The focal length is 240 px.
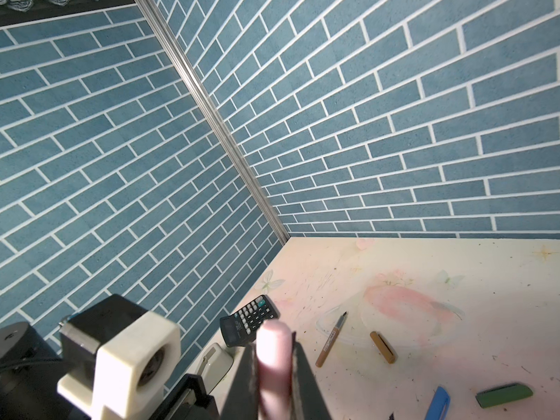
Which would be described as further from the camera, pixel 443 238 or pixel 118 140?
pixel 118 140

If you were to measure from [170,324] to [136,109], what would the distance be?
702mm

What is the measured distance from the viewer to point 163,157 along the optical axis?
0.679 meters

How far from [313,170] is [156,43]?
1.880 feet

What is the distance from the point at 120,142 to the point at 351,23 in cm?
58.9

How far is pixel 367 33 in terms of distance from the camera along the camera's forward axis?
0.433 m

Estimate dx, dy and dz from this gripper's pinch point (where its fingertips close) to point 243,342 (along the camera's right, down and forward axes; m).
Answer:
(-0.085, 0.254, 0.477)

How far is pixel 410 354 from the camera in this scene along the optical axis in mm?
396

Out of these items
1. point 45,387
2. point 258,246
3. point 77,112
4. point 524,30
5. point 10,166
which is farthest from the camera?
point 258,246

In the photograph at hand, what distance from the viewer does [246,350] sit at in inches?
3.21

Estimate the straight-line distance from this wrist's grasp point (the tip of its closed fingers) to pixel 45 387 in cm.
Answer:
14.3

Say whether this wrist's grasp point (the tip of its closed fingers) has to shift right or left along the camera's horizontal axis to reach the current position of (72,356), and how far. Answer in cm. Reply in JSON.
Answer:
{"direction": "left", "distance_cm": 8.8}

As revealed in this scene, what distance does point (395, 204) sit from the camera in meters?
0.593

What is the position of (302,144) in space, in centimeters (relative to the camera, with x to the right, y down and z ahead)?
(6.1, -16.6, 65.5)

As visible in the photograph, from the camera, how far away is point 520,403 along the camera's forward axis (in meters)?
0.293

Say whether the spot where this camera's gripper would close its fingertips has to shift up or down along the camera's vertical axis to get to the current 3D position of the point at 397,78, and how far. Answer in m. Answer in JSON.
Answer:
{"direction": "up", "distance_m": 0.275}

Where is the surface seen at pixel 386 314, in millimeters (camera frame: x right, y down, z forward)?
(211, 196, 474)

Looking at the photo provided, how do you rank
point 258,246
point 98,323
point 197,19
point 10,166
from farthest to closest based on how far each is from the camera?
point 258,246
point 197,19
point 10,166
point 98,323

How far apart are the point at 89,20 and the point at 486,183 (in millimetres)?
950

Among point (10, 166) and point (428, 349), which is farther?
point (10, 166)

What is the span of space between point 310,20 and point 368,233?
0.506 meters

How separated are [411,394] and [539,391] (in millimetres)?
145

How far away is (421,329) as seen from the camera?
16.51 inches

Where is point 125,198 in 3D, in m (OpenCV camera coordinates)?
(-0.407, -0.027, 0.607)

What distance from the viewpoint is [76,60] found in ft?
1.844

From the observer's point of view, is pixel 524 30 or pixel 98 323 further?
pixel 524 30

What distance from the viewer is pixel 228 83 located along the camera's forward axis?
687mm
